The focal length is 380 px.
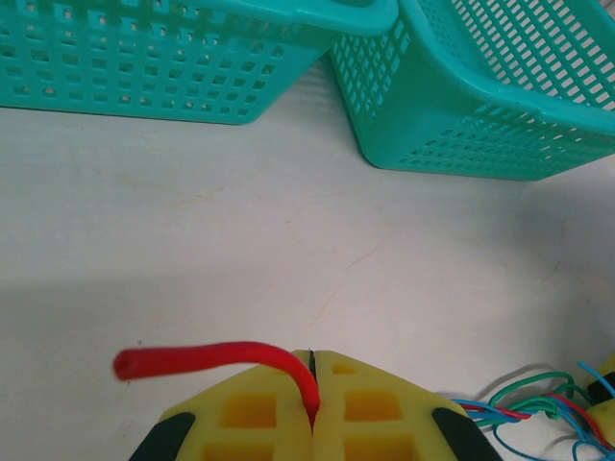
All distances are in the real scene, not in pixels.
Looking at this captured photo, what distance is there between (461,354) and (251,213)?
0.149 meters

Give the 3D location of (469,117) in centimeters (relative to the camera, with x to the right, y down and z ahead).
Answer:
(8.7, -6.0, 20.2)

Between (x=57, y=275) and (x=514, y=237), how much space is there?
0.994 feet

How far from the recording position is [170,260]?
0.599ft

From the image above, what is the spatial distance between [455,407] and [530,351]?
22.1 cm

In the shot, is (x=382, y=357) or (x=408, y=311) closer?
(x=382, y=357)

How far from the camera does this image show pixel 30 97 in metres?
0.177

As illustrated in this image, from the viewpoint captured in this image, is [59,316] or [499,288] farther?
[499,288]

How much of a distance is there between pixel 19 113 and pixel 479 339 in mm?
284

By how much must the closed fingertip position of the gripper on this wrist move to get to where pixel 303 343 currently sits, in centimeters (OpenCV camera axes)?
(-0.4, 2.2, 9.5)

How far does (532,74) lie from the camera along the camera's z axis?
35.8 cm

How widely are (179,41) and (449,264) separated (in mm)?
205

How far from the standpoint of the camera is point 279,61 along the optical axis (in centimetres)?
18.1

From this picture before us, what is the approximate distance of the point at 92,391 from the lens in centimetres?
14.6

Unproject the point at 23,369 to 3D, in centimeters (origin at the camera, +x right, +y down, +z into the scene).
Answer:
(-10.7, 5.3, 14.1)

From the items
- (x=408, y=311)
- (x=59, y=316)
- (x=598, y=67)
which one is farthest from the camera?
(x=598, y=67)

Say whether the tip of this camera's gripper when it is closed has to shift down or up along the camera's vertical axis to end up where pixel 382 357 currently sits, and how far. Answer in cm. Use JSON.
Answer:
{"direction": "down", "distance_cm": 3.4}

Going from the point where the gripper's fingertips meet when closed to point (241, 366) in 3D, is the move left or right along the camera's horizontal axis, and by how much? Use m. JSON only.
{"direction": "left", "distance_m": 0.032}

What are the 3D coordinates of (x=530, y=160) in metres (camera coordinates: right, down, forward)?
(0.170, -0.053, 0.285)

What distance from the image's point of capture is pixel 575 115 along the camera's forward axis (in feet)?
0.635

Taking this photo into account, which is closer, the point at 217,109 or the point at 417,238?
the point at 217,109

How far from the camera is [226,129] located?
23.5cm

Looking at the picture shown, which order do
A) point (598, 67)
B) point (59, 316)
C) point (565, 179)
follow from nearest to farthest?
point (59, 316) < point (598, 67) < point (565, 179)

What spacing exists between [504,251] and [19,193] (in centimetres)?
30.3

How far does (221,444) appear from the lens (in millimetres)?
59

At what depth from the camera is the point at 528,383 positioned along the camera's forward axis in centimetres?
22.9

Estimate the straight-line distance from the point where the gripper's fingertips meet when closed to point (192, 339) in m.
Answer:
0.094
